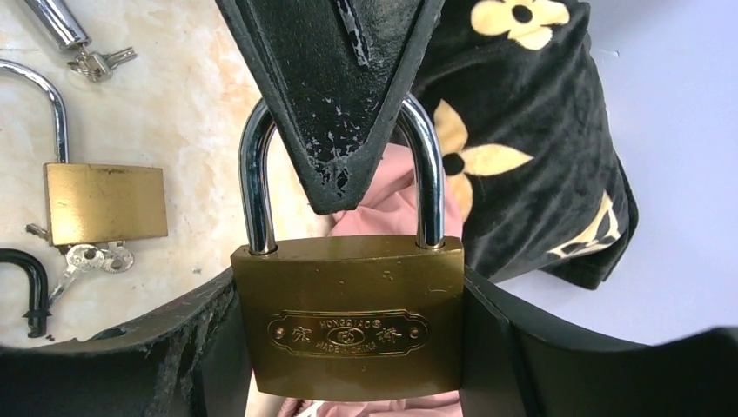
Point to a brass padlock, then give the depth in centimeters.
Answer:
[104,204], 23.8 centimeters

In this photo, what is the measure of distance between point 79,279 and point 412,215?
0.999ft

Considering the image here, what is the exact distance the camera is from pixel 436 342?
0.361 feet

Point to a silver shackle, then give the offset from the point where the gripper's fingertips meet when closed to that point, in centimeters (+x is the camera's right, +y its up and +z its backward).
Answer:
(256, 182), offset (-2.8, 2.8, 4.4)

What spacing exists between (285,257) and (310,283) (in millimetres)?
10

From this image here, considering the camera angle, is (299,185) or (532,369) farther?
(299,185)

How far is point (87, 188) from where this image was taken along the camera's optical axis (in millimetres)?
232

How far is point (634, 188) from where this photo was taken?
59.9 centimetres

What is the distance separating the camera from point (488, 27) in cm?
43.3

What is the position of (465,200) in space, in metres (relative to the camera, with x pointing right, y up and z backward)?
(0.121, 0.014, -0.477)

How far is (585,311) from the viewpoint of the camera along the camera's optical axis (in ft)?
2.085

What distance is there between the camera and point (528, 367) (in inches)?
3.00

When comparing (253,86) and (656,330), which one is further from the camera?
(656,330)

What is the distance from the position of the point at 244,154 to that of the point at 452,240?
6.4cm

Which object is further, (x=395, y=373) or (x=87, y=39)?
(x=87, y=39)

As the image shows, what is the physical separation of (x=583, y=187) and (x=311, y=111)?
49.7 centimetres

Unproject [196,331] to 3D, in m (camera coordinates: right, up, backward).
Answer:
(-0.039, -0.027, -0.084)

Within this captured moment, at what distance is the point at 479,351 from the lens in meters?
0.105

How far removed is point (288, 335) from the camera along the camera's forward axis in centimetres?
10.9
